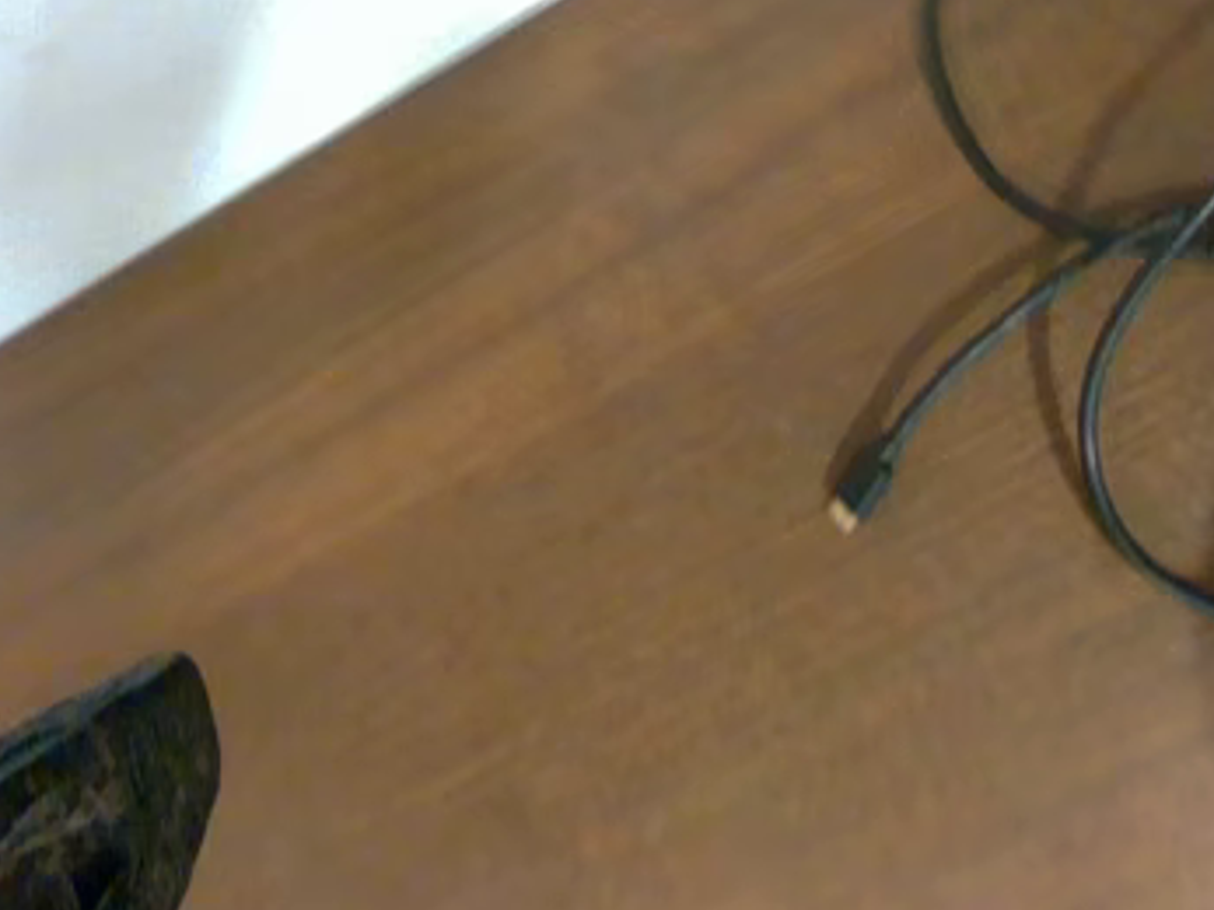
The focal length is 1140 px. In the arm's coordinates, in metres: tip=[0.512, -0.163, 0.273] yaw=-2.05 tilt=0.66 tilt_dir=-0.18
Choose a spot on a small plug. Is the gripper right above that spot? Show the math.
Small plug: pixel (862, 484)
Where the gripper would land: (973, 600)
Gap right in the picture ≈ -0.034 m
Gap up in the picture ≈ 0.037 m
Picture right, in the arm's axes = (cos(yaw), sin(yaw)) = (cos(-2.05), sin(-2.05)) = (-0.461, -0.887)
Picture up, in the arm's axes = (-sin(yaw), cos(yaw)) = (0.887, -0.461)
Move = gap right × picture right + gap up × picture up = -0.034 × (-0.461, -0.887) + 0.037 × (0.887, -0.461) = (0.048, 0.013) m
Goal = tip + move = (0.512, -0.163) + (0.048, 0.013) = (0.560, -0.150) m
Distance to move = √(0.048² + 0.013²) = 0.050 m
Lined up (within 0.02 m)? 0.050 ≥ 0.02, so no
